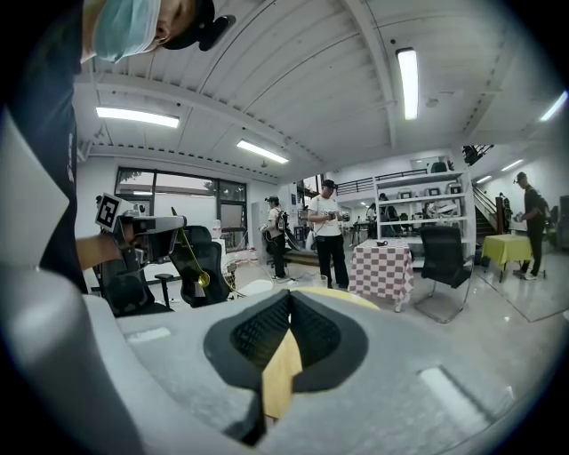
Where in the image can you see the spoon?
(202, 277)

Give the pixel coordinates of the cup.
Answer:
(319,281)

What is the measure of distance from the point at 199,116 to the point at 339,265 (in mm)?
3414

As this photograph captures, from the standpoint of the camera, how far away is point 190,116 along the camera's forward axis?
1592 mm

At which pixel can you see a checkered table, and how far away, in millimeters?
(381, 266), 1297 millimeters

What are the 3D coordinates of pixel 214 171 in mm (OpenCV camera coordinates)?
(-2101, -1508, 3451)

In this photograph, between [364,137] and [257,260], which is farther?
[257,260]

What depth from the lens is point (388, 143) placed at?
259.8 cm

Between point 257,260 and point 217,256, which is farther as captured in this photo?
point 257,260

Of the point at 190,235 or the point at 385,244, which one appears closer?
the point at 190,235

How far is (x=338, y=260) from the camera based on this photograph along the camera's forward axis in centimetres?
206.6

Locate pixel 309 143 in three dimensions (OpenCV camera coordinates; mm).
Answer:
(516, -1859, 2836)

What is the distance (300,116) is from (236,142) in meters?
1.464

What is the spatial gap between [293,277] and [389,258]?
6.440ft

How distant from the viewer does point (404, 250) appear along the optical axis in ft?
3.676

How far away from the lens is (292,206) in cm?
561.3

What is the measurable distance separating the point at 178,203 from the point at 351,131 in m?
4.606

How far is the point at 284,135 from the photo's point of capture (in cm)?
251.6

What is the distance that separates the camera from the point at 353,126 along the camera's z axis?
218.6 cm

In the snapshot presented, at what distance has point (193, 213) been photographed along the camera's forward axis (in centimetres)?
332.1
